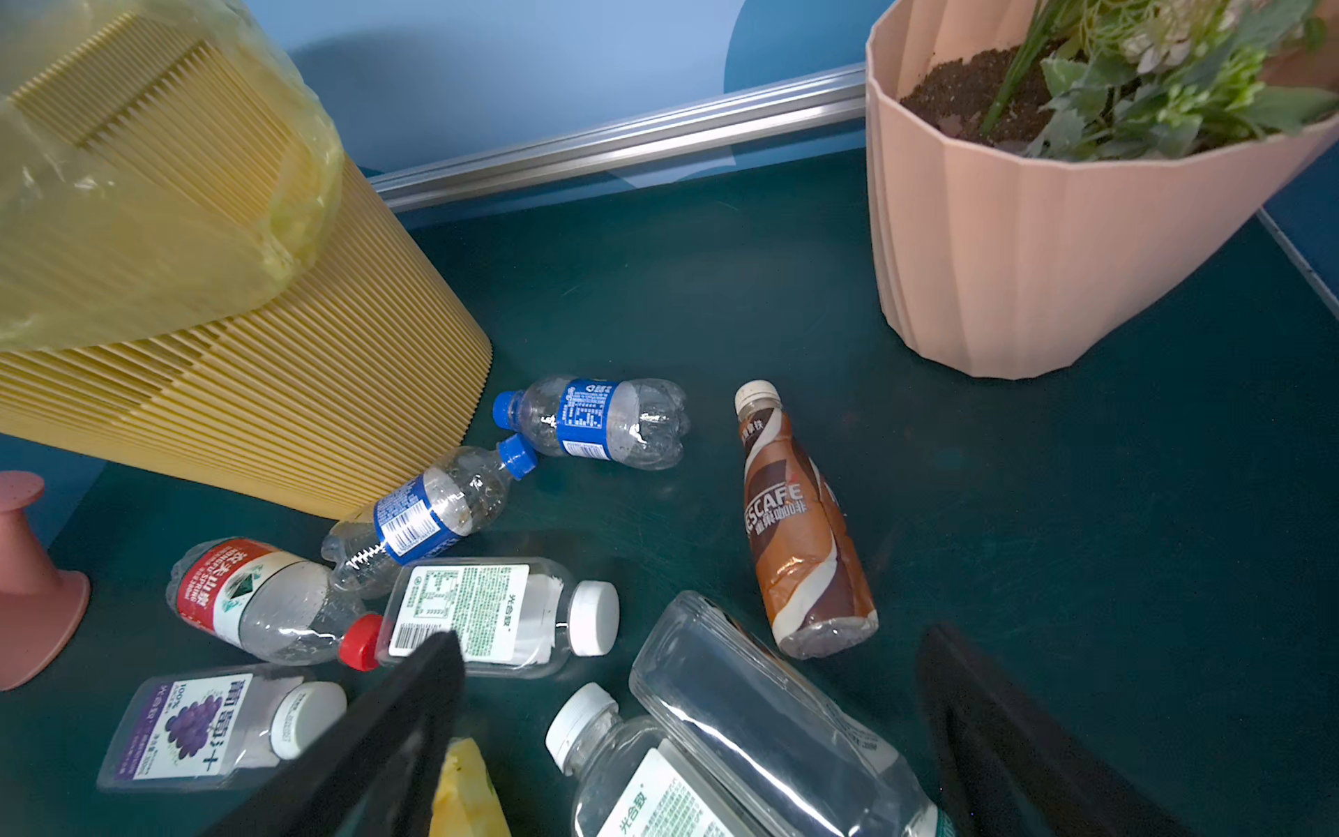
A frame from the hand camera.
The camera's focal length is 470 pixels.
Measure the width of the brown coffee bottle at (797, 522) from the image. In centimetres, please. Just the number. -> 5.4
Depth reading at the brown coffee bottle at (797, 522), in centimetres? Just the number. -> 26.1
